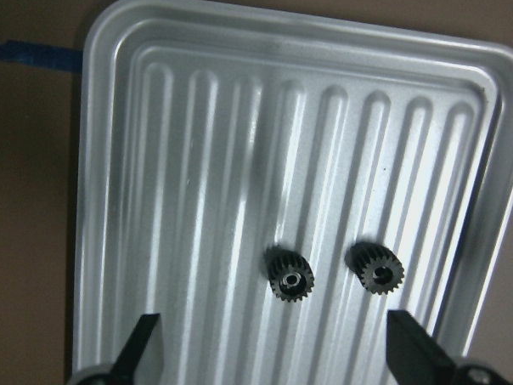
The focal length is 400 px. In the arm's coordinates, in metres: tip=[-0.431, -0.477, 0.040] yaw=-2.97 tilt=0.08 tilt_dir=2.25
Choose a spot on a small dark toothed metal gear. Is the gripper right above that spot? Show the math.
Small dark toothed metal gear: at (378, 268)
Spot straight below the gripper: (262, 278)
Offset right in the picture ≈ 0.057 m
Offset up in the picture ≈ 0.006 m
Picture right, in the arm's axes = (cos(yaw), sin(yaw)) = (cos(-2.97), sin(-2.97)) = (-0.985, -0.171)
Picture up, in the arm's axes = (-sin(yaw), cos(yaw)) = (0.171, -0.985)
Move = offset right × picture right + offset up × picture up = 0.057 × (-0.985, -0.171) + 0.006 × (0.171, -0.985) = (-0.055, -0.016) m
Target = tip + move = (-0.431, -0.477) + (-0.055, -0.016) = (-0.486, -0.493) m
Distance to move = √((-0.055)² + (-0.016)²) = 0.057 m
Lined up (within 0.02 m)? 0.057 ≥ 0.02, so no
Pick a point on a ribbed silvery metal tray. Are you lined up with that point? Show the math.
Ribbed silvery metal tray: at (244, 130)
Spot straight below the gripper: (262, 278)
Offset right in the picture ≈ -0.008 m
Offset up in the picture ≈ 0.076 m
Picture right, in the arm's axes = (cos(yaw), sin(yaw)) = (cos(-2.97), sin(-2.97)) = (-0.985, -0.171)
Picture up, in the arm's axes = (-sin(yaw), cos(yaw)) = (0.171, -0.985)
Move = offset right × picture right + offset up × picture up = -0.008 × (-0.985, -0.171) + 0.076 × (0.171, -0.985) = (0.021, -0.073) m
Target = tip + move = (-0.431, -0.477) + (0.021, -0.073) = (-0.410, -0.550) m
Distance to move = √(0.021² + (-0.073)²) = 0.076 m
Lined up (within 0.02 m)? 0.076 ≥ 0.02, so no
